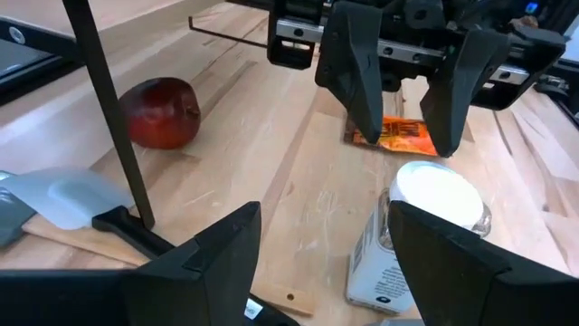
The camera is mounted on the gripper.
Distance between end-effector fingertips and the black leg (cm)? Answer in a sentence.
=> Measured from the fingertips, the black leg is 12.6 cm away.
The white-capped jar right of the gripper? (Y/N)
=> Y.
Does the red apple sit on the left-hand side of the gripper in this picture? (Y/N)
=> Y.
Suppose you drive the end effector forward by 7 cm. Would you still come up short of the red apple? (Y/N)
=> Y.
